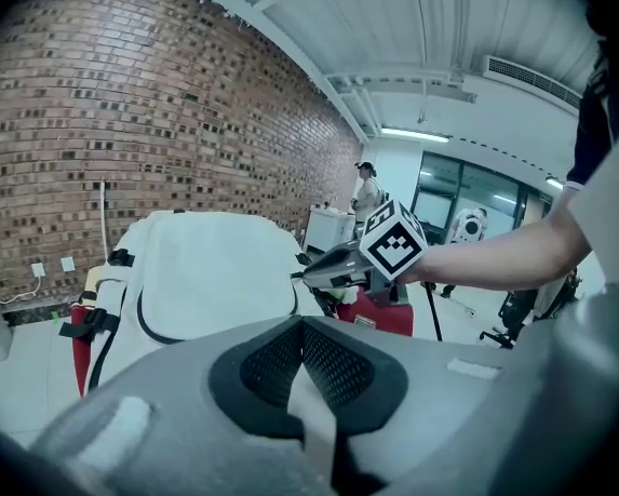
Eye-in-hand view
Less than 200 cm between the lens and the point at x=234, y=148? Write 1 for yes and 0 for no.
1
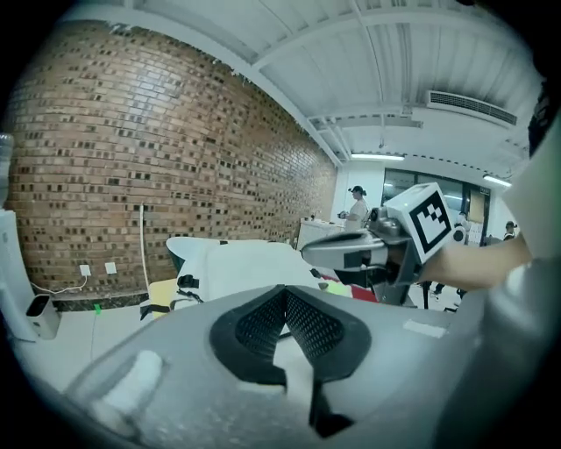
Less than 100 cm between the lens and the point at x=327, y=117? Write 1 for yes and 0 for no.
0
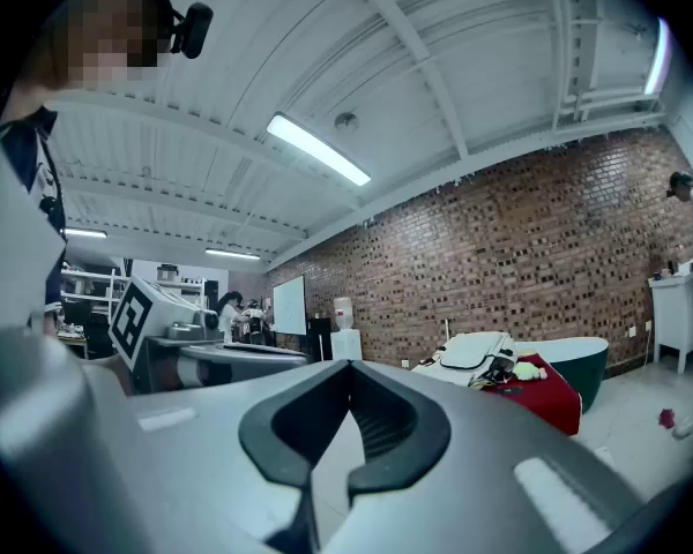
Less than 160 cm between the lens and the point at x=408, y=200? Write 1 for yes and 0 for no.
0
